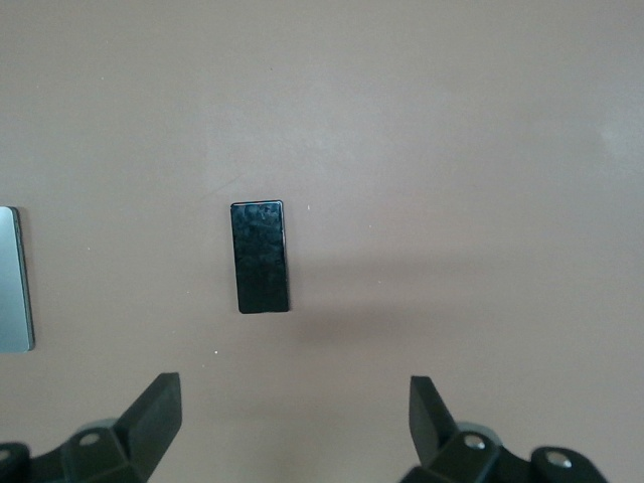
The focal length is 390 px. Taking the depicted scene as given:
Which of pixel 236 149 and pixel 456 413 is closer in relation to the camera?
pixel 236 149

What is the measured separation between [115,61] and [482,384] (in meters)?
0.69

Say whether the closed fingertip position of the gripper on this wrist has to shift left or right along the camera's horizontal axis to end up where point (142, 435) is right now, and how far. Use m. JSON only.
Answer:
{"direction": "left", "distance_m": 0.045}

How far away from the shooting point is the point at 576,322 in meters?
0.56

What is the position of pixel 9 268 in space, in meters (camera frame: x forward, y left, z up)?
(0.546, 0.446, -0.036)

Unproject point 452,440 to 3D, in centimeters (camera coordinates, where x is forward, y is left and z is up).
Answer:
(10.8, -3.6, -5.5)

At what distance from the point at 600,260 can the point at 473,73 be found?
316 mm

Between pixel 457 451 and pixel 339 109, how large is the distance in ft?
1.59

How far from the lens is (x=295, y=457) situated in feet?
1.92

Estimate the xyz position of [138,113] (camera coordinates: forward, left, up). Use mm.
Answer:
(528, 254, 178)

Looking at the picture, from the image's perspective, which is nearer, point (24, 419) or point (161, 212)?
point (161, 212)

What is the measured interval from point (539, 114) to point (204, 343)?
1.864ft

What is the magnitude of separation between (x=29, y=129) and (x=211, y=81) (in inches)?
10.30

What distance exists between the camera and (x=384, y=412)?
575 mm

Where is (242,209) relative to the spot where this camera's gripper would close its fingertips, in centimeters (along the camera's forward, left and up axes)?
(37.4, 10.3, 10.6)

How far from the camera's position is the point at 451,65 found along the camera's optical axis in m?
0.52

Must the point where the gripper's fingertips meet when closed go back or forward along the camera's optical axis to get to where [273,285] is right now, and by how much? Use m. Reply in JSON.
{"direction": "forward", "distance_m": 0.384}

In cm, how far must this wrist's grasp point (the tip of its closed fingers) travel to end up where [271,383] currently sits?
43.9

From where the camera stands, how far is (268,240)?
54.2cm

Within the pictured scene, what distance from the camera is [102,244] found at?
549mm

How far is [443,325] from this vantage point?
559 mm

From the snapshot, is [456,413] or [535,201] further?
[456,413]

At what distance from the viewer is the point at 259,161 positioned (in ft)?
1.75

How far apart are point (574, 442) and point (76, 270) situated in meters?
0.77

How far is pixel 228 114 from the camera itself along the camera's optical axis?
0.53 m
